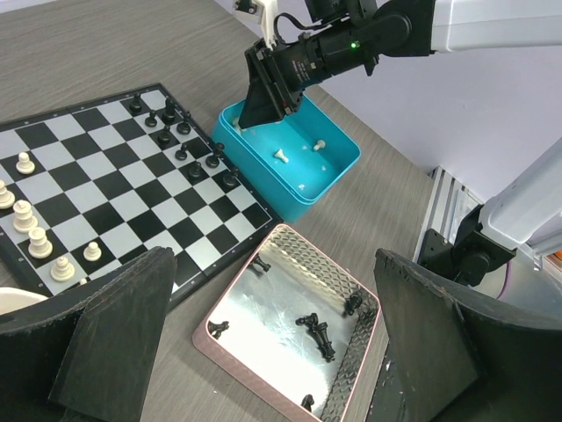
Relative to the jaws, the side-to-side position of the small pawn @ (26, 166) is 26 cm to the left.
If you compare the black chessmen @ (151, 122) and the board @ (106, 185), the one nearest the gripper jaws is the board.
Relative to the jaws, the side-to-side position of the off-white pawn @ (39, 248) is 22 cm to the left.
